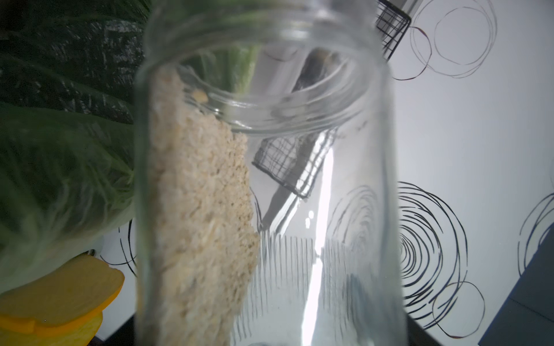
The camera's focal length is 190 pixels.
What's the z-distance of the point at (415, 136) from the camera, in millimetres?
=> 440
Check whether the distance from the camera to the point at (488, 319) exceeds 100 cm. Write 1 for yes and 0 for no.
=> 0
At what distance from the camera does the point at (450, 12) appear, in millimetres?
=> 444
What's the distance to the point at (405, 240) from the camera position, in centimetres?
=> 44
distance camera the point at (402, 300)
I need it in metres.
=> 0.44
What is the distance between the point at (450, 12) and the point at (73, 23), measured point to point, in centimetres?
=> 68
